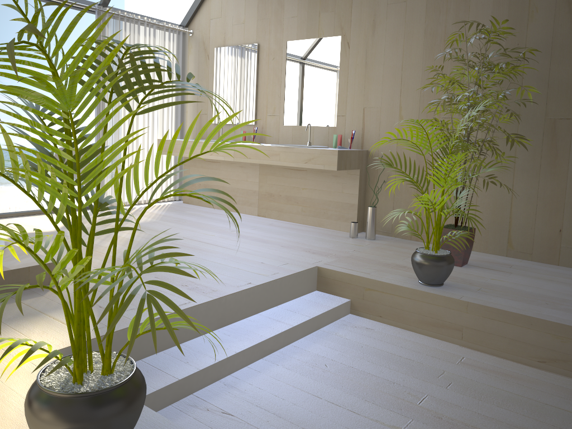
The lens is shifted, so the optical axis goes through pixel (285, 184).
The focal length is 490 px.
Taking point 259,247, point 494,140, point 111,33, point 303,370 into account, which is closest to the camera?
point 303,370

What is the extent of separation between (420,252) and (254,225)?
2106 mm

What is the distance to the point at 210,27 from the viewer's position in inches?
227

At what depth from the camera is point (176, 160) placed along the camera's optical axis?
6007mm

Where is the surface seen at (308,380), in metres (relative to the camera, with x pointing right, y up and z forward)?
(0.10, -0.92, 2.33)

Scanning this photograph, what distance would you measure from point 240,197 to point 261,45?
5.45 feet

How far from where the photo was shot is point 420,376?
2.42 metres

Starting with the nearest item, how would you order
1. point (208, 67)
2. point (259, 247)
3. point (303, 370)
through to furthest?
point (303, 370) → point (259, 247) → point (208, 67)

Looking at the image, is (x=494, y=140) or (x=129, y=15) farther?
(x=129, y=15)

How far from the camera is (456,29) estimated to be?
406 cm

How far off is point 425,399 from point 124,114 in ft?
14.0

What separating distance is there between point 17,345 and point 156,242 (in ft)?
1.25

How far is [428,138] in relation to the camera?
9.48 ft

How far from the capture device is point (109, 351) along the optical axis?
1280 millimetres

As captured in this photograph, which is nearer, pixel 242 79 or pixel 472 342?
pixel 472 342

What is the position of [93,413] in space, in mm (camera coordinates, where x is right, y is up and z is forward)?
(-464, -548, 1188)

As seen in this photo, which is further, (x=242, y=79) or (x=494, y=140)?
(x=242, y=79)

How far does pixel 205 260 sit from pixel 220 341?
0.96 meters

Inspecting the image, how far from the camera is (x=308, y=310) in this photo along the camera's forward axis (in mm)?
3000

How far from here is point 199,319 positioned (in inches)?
99.7

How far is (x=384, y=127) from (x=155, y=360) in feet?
9.82

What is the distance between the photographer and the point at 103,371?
1291 mm

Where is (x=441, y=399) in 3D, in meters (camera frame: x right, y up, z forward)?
(0.69, -0.96, 2.21)
